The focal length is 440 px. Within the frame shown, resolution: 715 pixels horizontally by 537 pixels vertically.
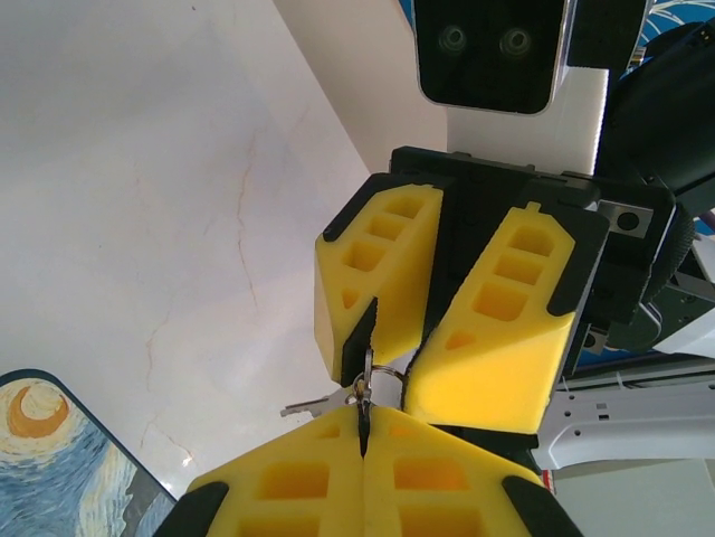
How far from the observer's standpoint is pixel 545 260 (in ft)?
0.363

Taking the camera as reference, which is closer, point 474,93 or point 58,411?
point 474,93

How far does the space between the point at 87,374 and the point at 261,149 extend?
26.7 centimetres

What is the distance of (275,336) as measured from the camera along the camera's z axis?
1.262 feet

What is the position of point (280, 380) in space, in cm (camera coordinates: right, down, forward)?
(-6.6, 9.7, 37.7)

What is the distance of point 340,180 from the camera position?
55.4 cm

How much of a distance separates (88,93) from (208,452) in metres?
0.260

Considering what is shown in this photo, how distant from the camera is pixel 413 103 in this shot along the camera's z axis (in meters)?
0.604

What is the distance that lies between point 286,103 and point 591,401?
0.600 m

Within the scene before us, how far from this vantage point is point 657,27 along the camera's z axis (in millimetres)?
474

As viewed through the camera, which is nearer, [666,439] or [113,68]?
[113,68]

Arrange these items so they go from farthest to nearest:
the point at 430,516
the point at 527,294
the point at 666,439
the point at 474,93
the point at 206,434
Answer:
the point at 666,439, the point at 206,434, the point at 474,93, the point at 527,294, the point at 430,516

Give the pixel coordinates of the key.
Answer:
(307, 408)

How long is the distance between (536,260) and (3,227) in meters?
0.268

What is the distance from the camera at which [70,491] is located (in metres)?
0.165

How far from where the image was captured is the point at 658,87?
7.08 inches

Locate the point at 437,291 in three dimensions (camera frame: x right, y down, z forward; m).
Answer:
(0.028, 0.008, 0.158)

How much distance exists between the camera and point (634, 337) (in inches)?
8.95
